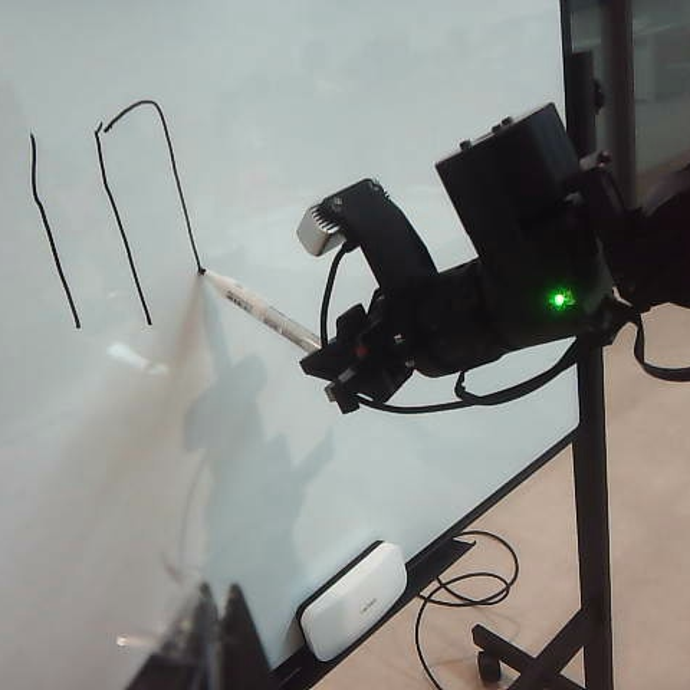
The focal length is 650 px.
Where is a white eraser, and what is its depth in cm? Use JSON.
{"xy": [351, 603], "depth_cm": 63.6}
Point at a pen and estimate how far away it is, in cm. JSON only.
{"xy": [233, 291], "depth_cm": 51.1}
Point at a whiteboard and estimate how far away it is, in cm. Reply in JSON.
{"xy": [29, 477], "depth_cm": 45.0}
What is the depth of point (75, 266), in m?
0.442
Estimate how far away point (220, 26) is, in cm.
47.2
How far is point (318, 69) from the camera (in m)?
0.531
